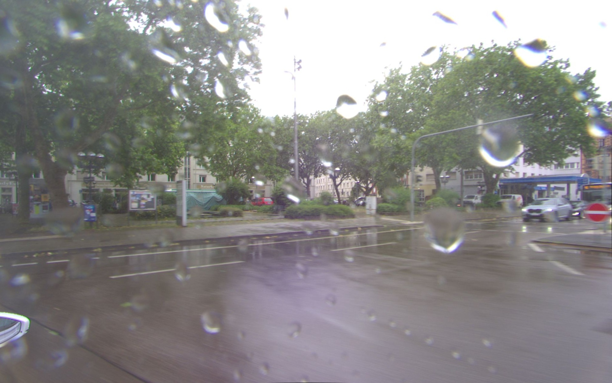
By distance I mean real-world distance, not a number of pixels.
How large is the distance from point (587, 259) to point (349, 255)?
6042 millimetres

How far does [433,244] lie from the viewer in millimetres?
11068

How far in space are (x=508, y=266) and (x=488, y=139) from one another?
30.4 m

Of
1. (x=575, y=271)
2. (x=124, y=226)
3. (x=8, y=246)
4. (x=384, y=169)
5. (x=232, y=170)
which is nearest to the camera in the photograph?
(x=575, y=271)

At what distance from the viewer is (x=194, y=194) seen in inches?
1477

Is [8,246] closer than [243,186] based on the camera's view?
Yes

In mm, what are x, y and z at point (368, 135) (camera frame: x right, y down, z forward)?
(10987, -10452, 55038)

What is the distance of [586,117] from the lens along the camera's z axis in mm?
32467

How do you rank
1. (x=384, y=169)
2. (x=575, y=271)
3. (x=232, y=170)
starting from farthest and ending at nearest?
1. (x=232, y=170)
2. (x=384, y=169)
3. (x=575, y=271)

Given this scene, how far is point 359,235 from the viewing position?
1463cm

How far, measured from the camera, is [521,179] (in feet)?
186

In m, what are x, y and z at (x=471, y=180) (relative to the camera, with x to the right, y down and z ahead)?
(31.97, -3.09, 60.54)

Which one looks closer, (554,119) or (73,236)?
(73,236)

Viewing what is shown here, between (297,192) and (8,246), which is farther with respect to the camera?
(297,192)

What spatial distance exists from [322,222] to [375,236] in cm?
822

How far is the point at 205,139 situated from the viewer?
22.9 m

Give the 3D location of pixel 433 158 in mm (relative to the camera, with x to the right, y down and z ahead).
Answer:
(17175, -5040, 42179)

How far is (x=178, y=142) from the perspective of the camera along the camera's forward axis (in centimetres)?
4694

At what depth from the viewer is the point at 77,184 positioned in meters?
57.0

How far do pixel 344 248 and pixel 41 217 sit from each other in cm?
2007

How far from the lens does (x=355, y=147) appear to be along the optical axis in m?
66.8

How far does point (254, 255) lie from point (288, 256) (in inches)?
789

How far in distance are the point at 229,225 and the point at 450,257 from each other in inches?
489
